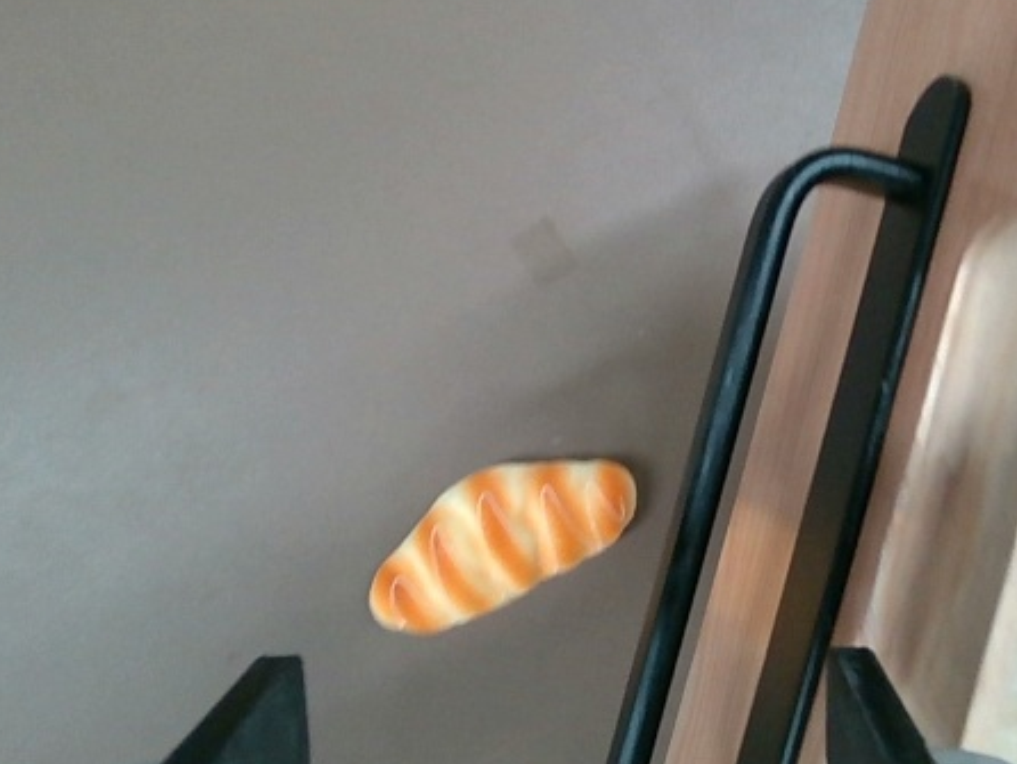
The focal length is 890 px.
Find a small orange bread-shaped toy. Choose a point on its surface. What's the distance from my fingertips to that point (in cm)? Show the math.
Where the fingertips would meet: at (561, 624), depth ≈ 16.3 cm
Small orange bread-shaped toy: at (502, 541), depth ≈ 40.3 cm
Ahead = object depth - fingertip depth = 40.3 - 16.3 = 24.0 cm
Right of the fingertips ≈ -4.4 cm
Down from the fingertips ≈ 3.9 cm
Straight-line distance = √(ahead² + right² + down²) = √(24.0² + (-4.4)² + 3.9²) = 24.7 cm
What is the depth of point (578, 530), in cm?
41.1
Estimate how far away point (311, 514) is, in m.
0.428
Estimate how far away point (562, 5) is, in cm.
43.2
